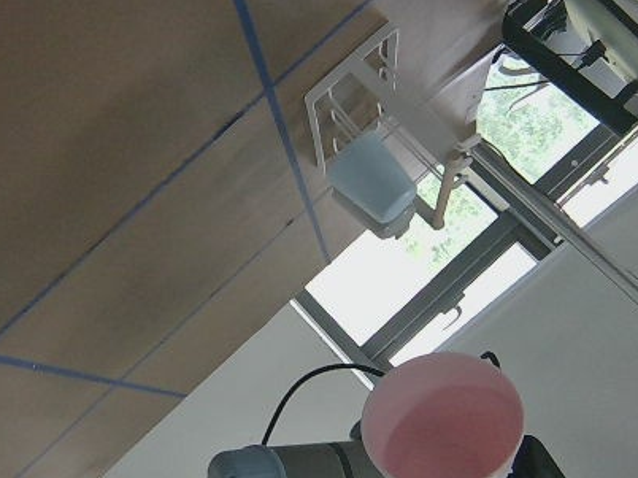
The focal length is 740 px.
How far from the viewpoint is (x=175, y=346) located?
1185 mm

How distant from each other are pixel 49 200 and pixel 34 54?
6.64 inches

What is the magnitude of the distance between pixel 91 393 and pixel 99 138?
22.22 inches

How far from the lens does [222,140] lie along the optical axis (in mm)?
767

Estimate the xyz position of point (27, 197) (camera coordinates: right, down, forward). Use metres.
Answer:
(-0.237, -0.034, 0.588)

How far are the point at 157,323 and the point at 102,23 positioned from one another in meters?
0.604

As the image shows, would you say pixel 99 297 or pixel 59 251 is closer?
pixel 59 251

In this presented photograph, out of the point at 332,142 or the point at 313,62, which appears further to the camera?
the point at 332,142

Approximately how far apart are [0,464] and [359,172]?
0.654 m

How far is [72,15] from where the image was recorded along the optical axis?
0.477 m

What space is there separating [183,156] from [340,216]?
609 millimetres

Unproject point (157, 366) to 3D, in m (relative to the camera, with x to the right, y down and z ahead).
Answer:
(-0.263, 0.208, 1.188)

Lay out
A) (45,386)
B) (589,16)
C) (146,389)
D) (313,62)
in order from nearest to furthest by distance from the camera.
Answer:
(313,62), (45,386), (589,16), (146,389)

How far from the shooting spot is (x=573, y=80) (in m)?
1.292

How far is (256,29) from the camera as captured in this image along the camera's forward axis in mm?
655

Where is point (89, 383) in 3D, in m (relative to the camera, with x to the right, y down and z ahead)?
(-0.325, 0.205, 1.022)

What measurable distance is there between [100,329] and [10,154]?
1.349 ft

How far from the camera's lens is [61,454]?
117.2cm

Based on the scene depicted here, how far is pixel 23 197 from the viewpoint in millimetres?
582

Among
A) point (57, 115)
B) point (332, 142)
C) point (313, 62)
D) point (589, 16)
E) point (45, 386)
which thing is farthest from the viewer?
point (589, 16)

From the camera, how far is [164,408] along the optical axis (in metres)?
1.433

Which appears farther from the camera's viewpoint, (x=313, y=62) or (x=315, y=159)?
(x=315, y=159)

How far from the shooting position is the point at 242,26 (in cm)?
63.3
